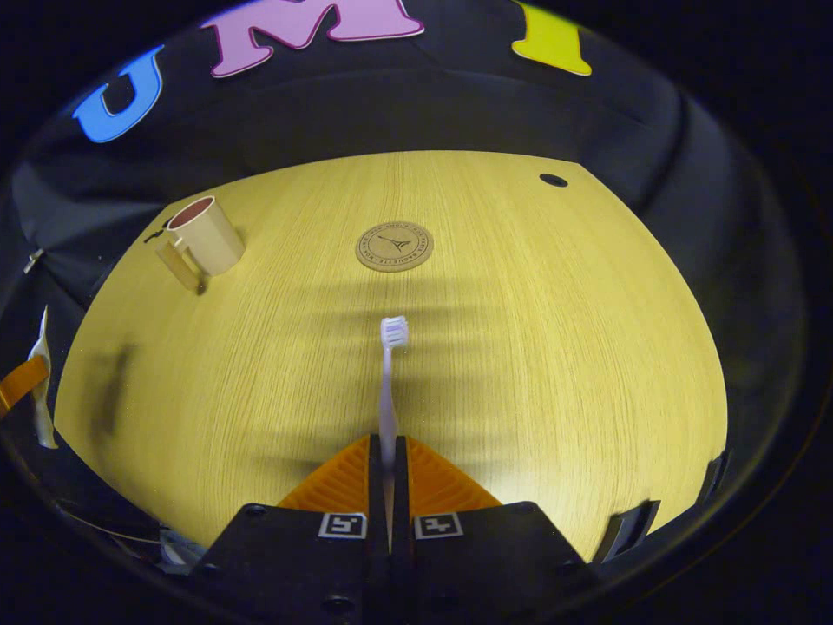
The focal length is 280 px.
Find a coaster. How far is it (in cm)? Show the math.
Location: (394, 246)
Endpoints: (356, 246), (432, 246)
Size in pixels = 432 - 356 = 76 px
True size ≈ 8.8 cm
Depth = focal length * true size / size in pixels = 280 * 8.8 / 76 = 32.4 cm
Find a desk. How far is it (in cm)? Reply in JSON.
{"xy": [558, 346], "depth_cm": 21.6}
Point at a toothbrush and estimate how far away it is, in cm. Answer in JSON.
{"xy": [388, 382], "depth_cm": 16.2}
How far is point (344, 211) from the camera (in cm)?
37.1
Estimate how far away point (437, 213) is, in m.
0.34
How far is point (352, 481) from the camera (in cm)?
9.7
